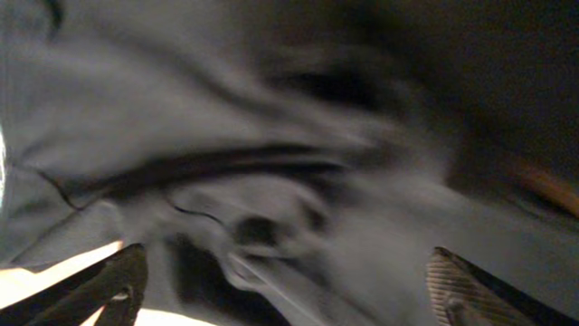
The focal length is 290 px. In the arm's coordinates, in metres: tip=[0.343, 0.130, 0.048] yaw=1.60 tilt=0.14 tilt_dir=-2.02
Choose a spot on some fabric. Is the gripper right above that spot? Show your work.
Fabric: pixel (278, 139)
Spot straight below the gripper: (301, 189)
Gap right in the picture ≈ -0.012 m
Gap up in the picture ≈ 0.025 m
Picture right, in the arm's axes = (cos(yaw), sin(yaw)) = (cos(1.60), sin(1.60)) = (-0.029, 1.000)
Picture up, in the arm's axes = (-sin(yaw), cos(yaw)) = (-1.000, -0.029)
Move = gap right × picture right + gap up × picture up = -0.012 × (-0.029, 1.000) + 0.025 × (-1.000, -0.029) = (-0.025, -0.013) m
Goal = tip + move = (0.343, 0.130) + (-0.025, -0.013) = (0.318, 0.117) m
Length of the move = √((-0.025)² + (-0.013)²) = 0.028 m
Lined up (within 0.02 m)? 0.028 ≥ 0.02, so no
